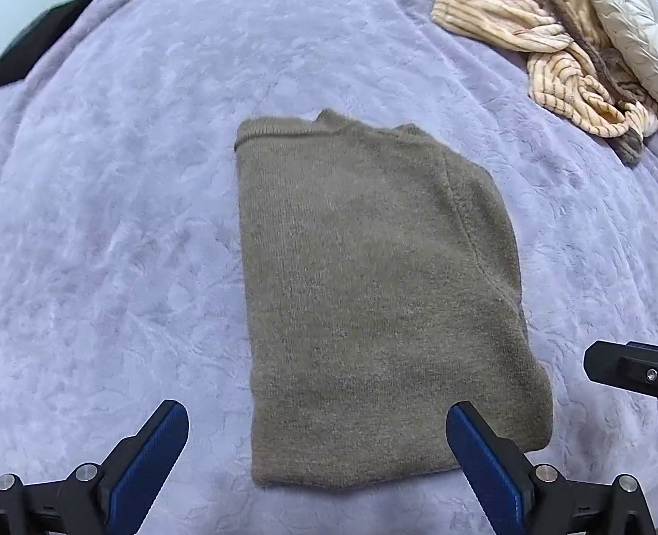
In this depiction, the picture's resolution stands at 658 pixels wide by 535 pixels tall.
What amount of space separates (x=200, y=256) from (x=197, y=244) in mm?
11

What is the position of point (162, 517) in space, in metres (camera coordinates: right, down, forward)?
(-0.121, 0.177, 0.163)

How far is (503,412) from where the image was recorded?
18.0 cm

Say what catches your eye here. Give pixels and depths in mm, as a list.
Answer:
- folded brown sweater (367, 293): 204 mm
- lilac blanket (101, 213): 255 mm

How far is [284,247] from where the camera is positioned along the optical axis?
8.79 inches

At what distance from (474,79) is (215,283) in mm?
402

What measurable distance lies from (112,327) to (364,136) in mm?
263

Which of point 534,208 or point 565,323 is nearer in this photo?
point 565,323

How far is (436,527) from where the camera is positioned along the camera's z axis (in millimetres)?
179

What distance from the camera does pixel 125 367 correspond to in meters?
0.21

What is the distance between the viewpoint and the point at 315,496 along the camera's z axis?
0.594 feet

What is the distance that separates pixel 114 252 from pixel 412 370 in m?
0.26

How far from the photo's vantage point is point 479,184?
24.3 centimetres

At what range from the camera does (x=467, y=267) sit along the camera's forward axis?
221 millimetres

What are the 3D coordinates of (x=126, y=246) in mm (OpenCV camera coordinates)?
(-174, -23, 246)

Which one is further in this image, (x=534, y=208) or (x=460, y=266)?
(x=534, y=208)

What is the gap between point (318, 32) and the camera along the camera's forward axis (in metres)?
0.36

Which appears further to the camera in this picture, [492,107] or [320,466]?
[492,107]
